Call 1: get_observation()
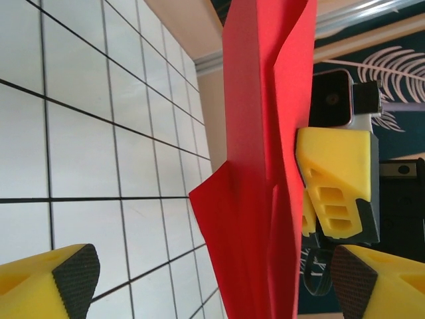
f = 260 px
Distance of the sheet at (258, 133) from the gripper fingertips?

My estimate: 5.1cm.

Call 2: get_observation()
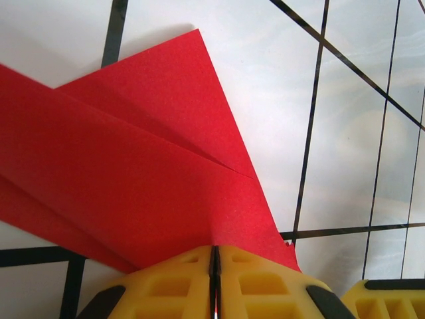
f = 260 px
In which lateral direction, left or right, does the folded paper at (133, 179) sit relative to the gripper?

Pretty sure it's left.

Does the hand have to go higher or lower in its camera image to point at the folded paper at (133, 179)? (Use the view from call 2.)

Up, in its own frame.

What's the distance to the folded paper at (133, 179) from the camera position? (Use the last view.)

Looks like 7.1cm.

